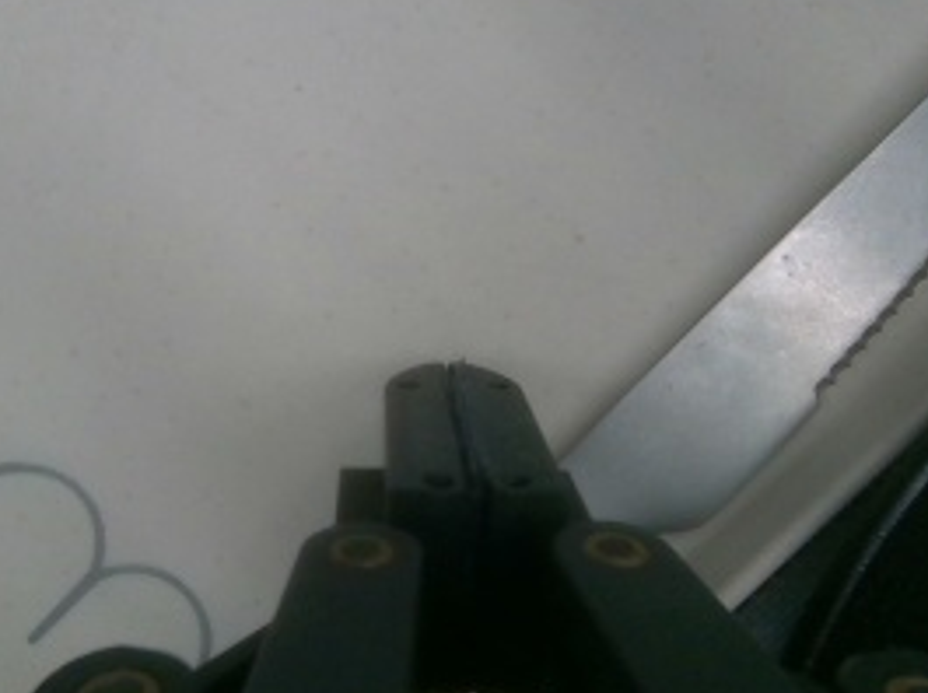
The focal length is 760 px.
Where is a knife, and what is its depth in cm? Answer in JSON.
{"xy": [726, 397], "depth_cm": 10.4}
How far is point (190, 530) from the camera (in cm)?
11.4
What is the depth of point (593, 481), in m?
0.107
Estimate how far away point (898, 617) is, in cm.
8.8
